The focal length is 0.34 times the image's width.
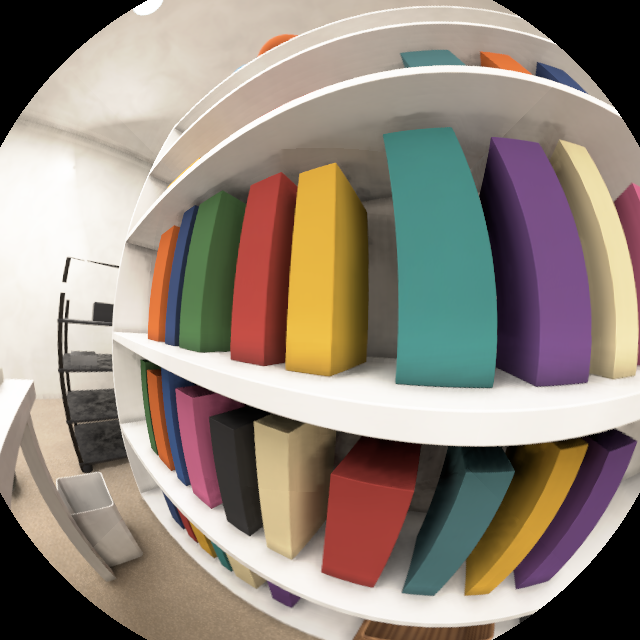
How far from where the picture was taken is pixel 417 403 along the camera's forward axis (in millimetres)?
137

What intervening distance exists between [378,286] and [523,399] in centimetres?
37.0

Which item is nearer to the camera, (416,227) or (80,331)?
(416,227)

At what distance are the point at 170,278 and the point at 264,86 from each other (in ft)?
1.981

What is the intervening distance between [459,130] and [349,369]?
0.421 meters

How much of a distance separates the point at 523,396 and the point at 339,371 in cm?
19.9

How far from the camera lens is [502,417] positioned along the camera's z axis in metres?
0.099

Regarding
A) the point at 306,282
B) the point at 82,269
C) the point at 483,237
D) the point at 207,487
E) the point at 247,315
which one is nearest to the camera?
the point at 483,237

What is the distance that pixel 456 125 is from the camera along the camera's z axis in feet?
0.645

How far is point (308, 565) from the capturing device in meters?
0.218

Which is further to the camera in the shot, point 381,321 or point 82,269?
point 82,269

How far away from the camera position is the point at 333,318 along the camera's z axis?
0.778 ft

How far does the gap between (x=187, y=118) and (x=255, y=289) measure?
3.883ft

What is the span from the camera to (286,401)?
177mm

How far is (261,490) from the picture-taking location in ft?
0.861

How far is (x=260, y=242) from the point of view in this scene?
29.4 cm

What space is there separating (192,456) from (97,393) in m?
1.479

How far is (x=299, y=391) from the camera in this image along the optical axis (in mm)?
172

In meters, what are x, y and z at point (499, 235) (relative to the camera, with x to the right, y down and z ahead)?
(0.257, -0.121, 0.223)

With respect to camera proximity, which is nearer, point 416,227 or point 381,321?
point 416,227

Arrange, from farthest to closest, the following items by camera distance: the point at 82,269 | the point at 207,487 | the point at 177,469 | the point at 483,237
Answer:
1. the point at 82,269
2. the point at 177,469
3. the point at 207,487
4. the point at 483,237

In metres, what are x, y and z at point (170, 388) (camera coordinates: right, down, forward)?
(-0.345, 0.158, 0.406)

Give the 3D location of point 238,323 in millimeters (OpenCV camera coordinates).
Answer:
(-118, 5, 302)
